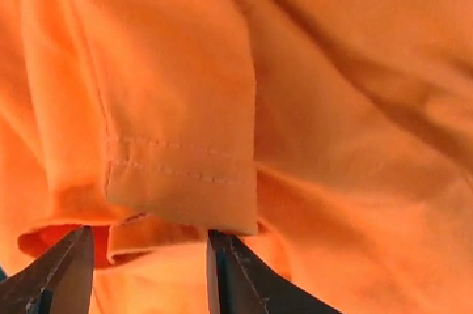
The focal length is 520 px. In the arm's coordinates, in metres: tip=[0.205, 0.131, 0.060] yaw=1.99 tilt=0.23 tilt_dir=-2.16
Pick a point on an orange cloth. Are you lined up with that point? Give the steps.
Orange cloth: at (153, 56)
Spot straight below the gripper: (153, 229)
Offset right in the picture ≈ -0.001 m
Offset up in the picture ≈ 0.053 m
Picture right, in the arm's axes = (cos(yaw), sin(yaw)) = (cos(1.99), sin(1.99)) = (-0.407, 0.913)
Picture up, in the arm's axes = (-sin(yaw), cos(yaw)) = (-0.913, -0.407)
Move = offset right × picture right + offset up × picture up = -0.001 × (-0.407, 0.913) + 0.053 × (-0.913, -0.407) = (-0.048, -0.022) m
Goal = tip + move = (0.205, 0.131) + (-0.048, -0.022) = (0.157, 0.109) m
Distance to move = √((-0.048)² + (-0.022)²) = 0.053 m
Lined up (within 0.02 m)? 0.053 ≥ 0.02, so no
